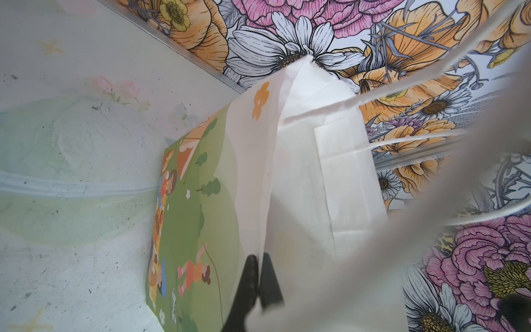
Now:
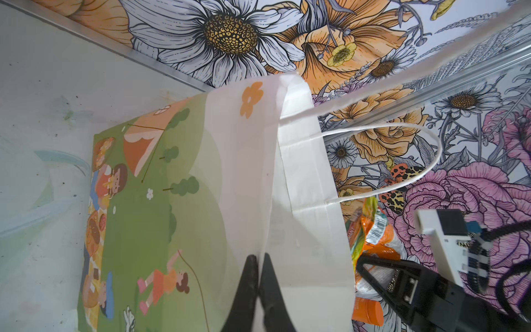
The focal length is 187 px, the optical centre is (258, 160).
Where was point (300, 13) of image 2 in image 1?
[363, 56]
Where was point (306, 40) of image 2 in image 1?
[364, 77]
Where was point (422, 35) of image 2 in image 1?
[478, 80]
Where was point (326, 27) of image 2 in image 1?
[384, 68]
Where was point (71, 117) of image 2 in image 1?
[186, 118]
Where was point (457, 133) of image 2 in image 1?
[517, 179]
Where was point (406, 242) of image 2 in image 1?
[455, 288]
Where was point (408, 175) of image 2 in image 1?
[459, 215]
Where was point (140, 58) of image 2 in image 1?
[226, 81]
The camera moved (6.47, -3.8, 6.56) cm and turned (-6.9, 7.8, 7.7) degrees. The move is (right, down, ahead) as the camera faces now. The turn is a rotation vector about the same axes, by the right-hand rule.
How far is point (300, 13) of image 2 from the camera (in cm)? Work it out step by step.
Match in image 1: (363, 56)
Lens distortion: small, but non-square pixels can throw off triangulation
Depth ≈ 33.8 cm
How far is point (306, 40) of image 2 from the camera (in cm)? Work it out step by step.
Match in image 1: (364, 77)
Lens distortion: small, but non-square pixels can throw off triangulation
Depth ≈ 38.7 cm
